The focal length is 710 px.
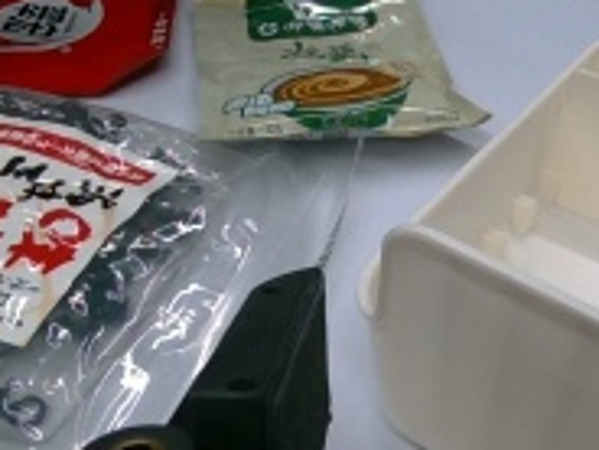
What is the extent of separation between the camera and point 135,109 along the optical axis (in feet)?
1.192

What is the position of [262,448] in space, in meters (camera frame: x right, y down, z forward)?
(-0.004, 0.022, 0.071)

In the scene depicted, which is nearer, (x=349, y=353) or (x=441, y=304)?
(x=441, y=304)

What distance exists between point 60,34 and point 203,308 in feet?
0.727

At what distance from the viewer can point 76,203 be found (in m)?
0.272

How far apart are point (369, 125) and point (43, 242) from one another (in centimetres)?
14.2

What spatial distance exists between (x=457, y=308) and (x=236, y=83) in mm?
241

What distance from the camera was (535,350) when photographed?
14.1 cm

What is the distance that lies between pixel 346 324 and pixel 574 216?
107 millimetres

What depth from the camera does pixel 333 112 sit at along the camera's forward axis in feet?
1.076

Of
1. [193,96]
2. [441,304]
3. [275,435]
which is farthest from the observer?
[193,96]

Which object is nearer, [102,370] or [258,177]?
[102,370]

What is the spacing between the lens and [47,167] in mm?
290

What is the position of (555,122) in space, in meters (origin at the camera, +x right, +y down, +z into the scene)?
(0.098, -0.040, 0.263)

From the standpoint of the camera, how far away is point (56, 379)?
228 millimetres

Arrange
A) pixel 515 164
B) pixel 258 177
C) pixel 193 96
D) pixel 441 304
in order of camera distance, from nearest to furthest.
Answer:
1. pixel 441 304
2. pixel 515 164
3. pixel 258 177
4. pixel 193 96

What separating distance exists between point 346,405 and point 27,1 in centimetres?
33.1

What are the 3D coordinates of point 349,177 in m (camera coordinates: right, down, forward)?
(0.023, -0.020, 0.311)

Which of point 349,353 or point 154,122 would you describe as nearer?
point 349,353

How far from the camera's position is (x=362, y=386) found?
0.228m

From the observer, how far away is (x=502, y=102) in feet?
1.159

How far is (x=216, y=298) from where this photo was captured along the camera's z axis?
0.854 feet

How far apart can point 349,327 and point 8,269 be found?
11.3cm
